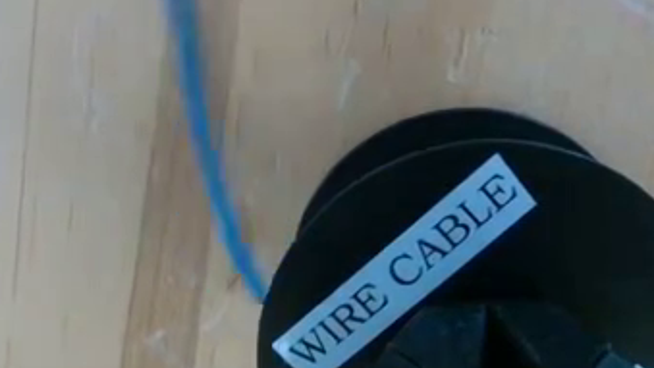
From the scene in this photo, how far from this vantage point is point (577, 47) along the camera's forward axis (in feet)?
0.354

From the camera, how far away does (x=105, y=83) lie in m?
0.118

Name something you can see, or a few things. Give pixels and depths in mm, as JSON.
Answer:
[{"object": "black spool", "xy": [626, 259], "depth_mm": 87}]

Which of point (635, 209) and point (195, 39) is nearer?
point (635, 209)

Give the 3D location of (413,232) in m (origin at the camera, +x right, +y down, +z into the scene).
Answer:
(0.013, 0.007, 0.090)

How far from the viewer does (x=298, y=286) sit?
9.6cm

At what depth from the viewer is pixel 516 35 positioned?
0.109 m

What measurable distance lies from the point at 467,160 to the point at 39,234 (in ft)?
0.277

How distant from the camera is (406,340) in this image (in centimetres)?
7.5

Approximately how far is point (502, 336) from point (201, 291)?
0.067 metres

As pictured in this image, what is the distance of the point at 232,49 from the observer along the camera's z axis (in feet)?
0.375

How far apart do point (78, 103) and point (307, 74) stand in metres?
0.042

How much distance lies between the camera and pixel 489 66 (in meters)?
0.110

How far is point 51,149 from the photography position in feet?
0.399

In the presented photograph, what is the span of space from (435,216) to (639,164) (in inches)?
1.91

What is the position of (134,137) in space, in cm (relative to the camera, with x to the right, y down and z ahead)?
(-3.5, -0.8, 11.9)

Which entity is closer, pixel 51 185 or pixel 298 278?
pixel 298 278
